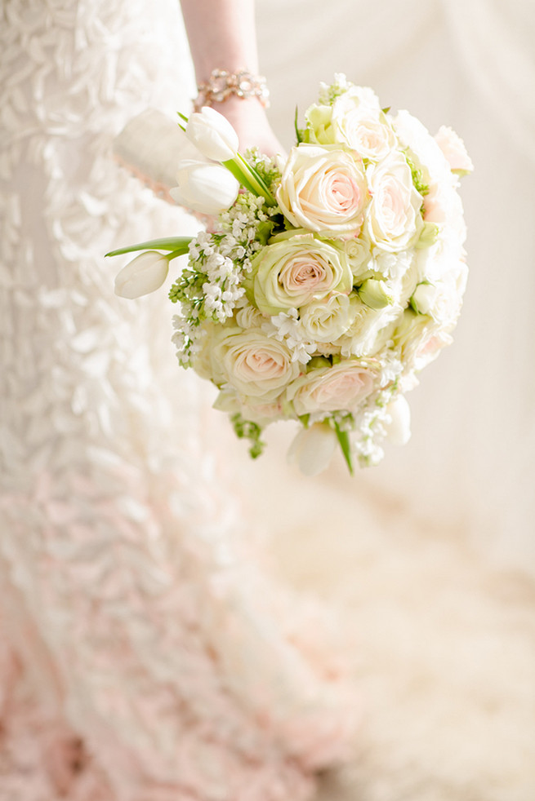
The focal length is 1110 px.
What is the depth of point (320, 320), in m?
0.799
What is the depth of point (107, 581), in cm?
114.1
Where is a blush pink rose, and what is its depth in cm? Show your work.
Pixel: (323, 190)
Edges: (293, 148), (355, 235)
Span in the image = √((355 - 293)² + (235 - 148)²) = 107 px
Real span ≈ 7.6 cm
Depth = focal length × real span / span in the image = 1110 × 7.6 / 107 = 78.8 cm
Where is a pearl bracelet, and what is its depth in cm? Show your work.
Pixel: (231, 87)
Edges: (198, 90), (265, 85)
Span in the image = √((265 - 198)² + (90 - 85)²) = 67 px
Real span ≈ 5.9 cm
Depth = focal length × real span / span in the image = 1110 × 5.9 / 67 = 97.7 cm
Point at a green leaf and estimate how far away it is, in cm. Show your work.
Pixel: (157, 245)
Edges: (106, 254), (190, 241)
Span in the image = √((190 - 106)² + (254 - 241)²) = 85 px
Real span ≈ 6.5 cm
Depth = focal length × real span / span in the image = 1110 × 6.5 / 85 = 84.9 cm
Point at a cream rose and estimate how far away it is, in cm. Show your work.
Pixel: (298, 272)
Edges: (252, 285), (348, 260)
Span in the image = √((348 - 252)² + (285 - 260)²) = 99 px
Real span ≈ 7.0 cm
Depth = focal length × real span / span in the image = 1110 × 7.0 / 99 = 78.5 cm
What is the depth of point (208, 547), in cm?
118.0
